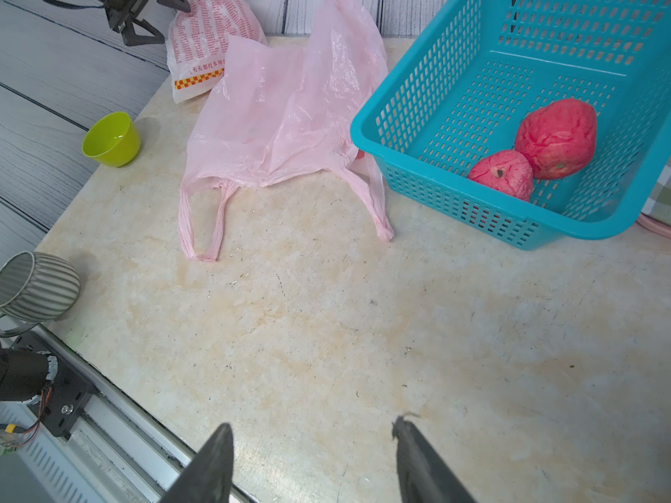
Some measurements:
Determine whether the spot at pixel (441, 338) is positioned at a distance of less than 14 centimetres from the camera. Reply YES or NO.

NO

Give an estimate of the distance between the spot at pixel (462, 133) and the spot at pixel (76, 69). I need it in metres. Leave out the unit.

0.750

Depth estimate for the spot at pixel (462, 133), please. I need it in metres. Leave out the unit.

0.402

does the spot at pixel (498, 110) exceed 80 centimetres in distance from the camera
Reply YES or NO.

NO

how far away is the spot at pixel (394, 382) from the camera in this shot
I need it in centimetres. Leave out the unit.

29.9

